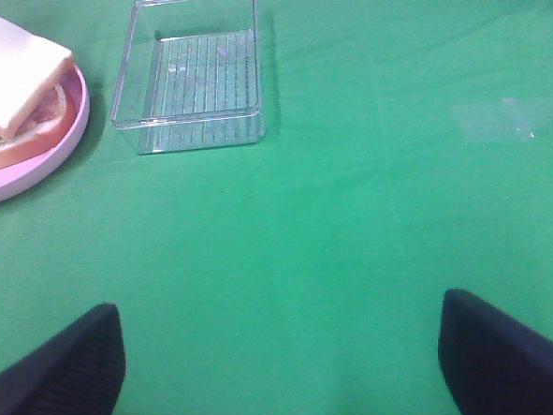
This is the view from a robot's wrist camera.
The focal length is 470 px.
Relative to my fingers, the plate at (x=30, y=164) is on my left.
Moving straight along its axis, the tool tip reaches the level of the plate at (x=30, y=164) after 33 centimetres.
